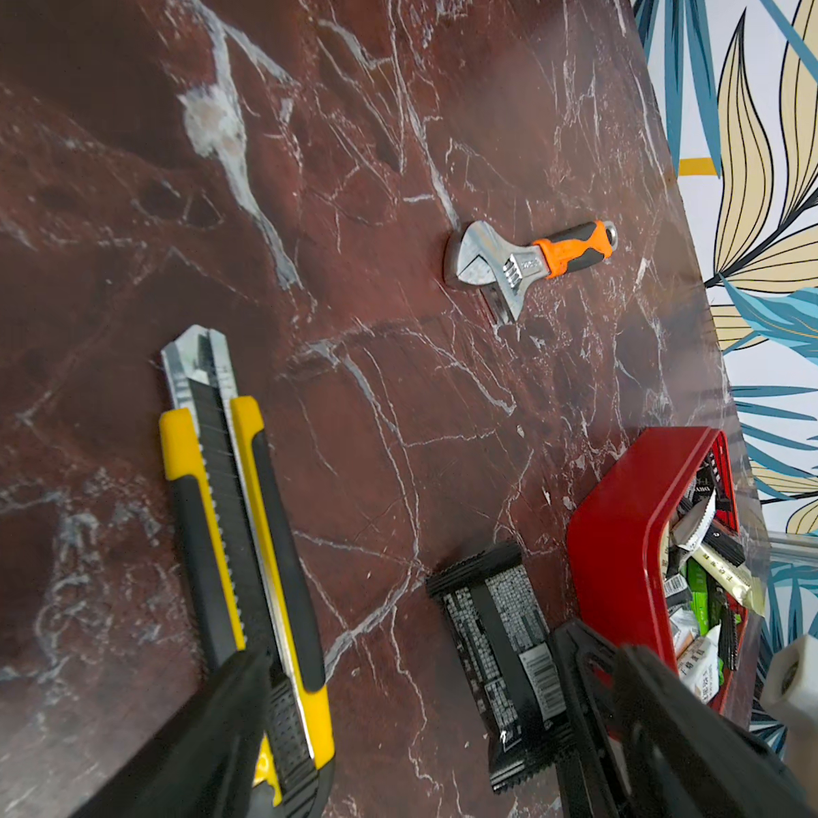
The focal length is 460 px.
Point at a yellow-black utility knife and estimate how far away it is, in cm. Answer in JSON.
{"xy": [251, 598], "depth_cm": 14.8}
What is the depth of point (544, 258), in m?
0.286
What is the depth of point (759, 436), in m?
0.723
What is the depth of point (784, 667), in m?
0.211
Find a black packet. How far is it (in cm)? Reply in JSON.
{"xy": [483, 592], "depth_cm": 21.5}
